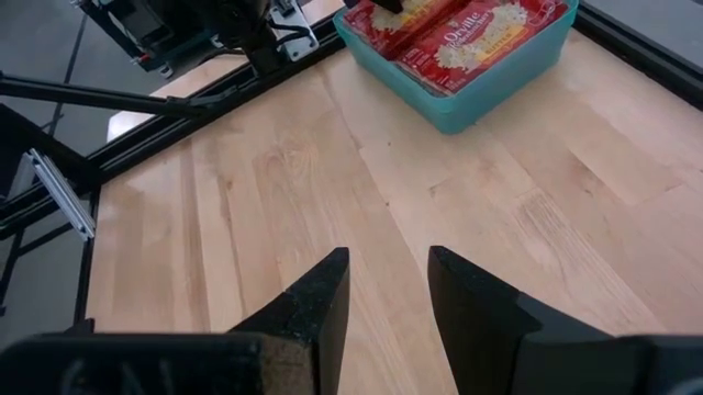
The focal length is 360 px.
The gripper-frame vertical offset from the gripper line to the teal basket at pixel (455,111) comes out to 1.1 cm up.
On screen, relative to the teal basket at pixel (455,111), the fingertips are lower.
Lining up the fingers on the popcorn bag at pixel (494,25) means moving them 14.9 cm right and 9.9 cm up.
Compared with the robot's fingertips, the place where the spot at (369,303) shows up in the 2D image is lower.
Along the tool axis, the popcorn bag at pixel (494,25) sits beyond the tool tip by 34.4 cm.
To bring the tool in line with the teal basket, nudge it right.
